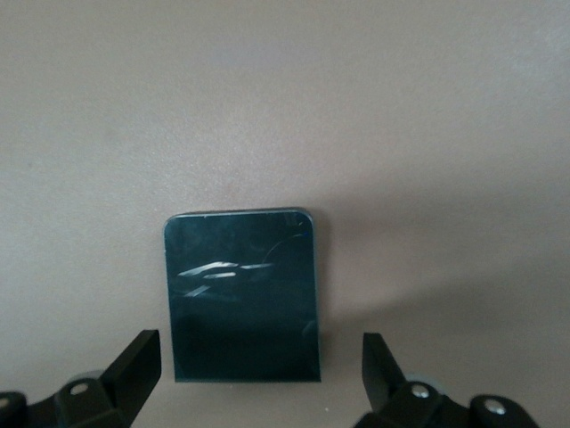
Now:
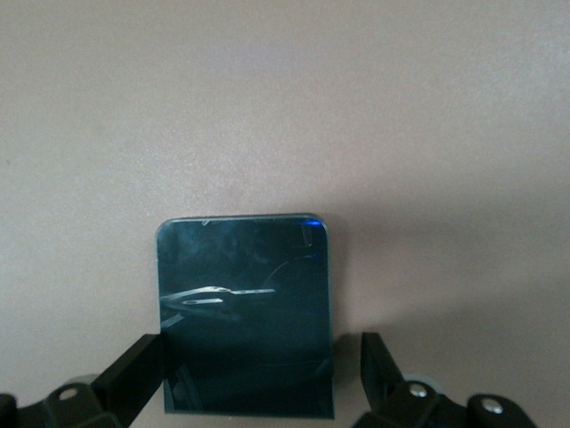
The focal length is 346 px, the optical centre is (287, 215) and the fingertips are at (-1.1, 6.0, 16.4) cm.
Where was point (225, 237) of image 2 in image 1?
[225, 230]
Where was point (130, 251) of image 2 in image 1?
[140, 243]
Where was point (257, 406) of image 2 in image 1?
[255, 372]
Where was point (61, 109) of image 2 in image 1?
[75, 117]
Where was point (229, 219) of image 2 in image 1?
[227, 214]
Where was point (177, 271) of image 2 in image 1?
[183, 260]
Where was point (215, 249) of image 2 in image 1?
[215, 240]
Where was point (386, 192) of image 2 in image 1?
[366, 187]
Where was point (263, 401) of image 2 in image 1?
[259, 368]
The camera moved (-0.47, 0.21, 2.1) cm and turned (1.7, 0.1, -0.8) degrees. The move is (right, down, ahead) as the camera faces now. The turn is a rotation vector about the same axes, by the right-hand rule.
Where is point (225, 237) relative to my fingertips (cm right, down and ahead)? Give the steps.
In image 1: (225, 230)
Lens distortion: small
With the camera's turn undone = (225, 230) rotated by (-1.7, -0.1, 0.8) degrees = (224, 239)
Disparity in y = 239 - 237 = 2 px, too small to triangulate
Estimated depth ≈ 14.5 cm
Right of the camera = (x - centre x) · depth / focal length = (225 - 287) · 14.5 / 346 = -2.6 cm
Down from the camera = (y - centre y) · depth / focal length = (237 - 215) · 14.5 / 346 = 0.9 cm
From the fingertips = (right, down, depth) - fingertips = (-2.6, 0.9, 14.5) - (-1.1, 6.0, 16.4) = (-1.5, -5.1, -1.9) cm
Between the fingers? no
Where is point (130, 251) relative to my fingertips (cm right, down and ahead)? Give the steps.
In image 1: (140, 243)
Lens distortion: small
With the camera's turn undone = (140, 243) rotated by (-1.7, -0.1, 0.8) degrees = (138, 251)
Disparity in x = 138 - 130 = 8 px, too small to triangulate
Estimated depth ≈ 16.2 cm
Right of the camera = (x - centre x) · depth / focal length = (130 - 287) · 16.2 / 346 = -7.4 cm
Down from the camera = (y - centre y) · depth / focal length = (251 - 215) · 16.2 / 346 = 1.7 cm
From the fingertips = (right, down, depth) - fingertips = (-7.4, 1.7, 16.2) - (-1.1, 6.0, 16.4) = (-6.3, -4.3, -0.2) cm
Between the fingers? no
